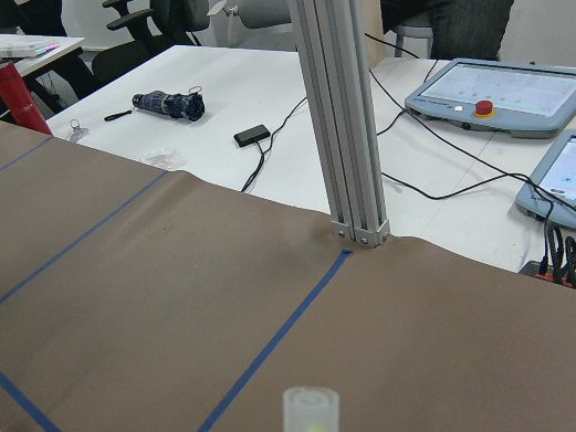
Find the depth of the aluminium post at (338, 94). Answer in a sentence.
Measured from the camera, the aluminium post at (338, 94) is 19.9 inches away.
Tell me the distance between the camera and the spot at pixel (387, 71). Answer in a sentence.
Relative to the camera, the spot at pixel (387, 71) sits at a depth of 48.8 inches.
Depth check: which is nearer the camera, the spot at pixel (186, 114) or the spot at pixel (122, 303)? Answer in a sentence.
Between the spot at pixel (122, 303) and the spot at pixel (186, 114), the nearer to the camera turns out to be the spot at pixel (122, 303).
What's the distance from my viewpoint to the spot at pixel (573, 186)? Answer in a sentence.
Relative to the camera, the spot at pixel (573, 186) sits at a depth of 29.4 inches.
Check which of the spot at pixel (527, 338) and the spot at pixel (245, 59) is farther from the camera. Answer in a sentence.
As for the spot at pixel (527, 338) and the spot at pixel (245, 59), the farther away is the spot at pixel (245, 59).
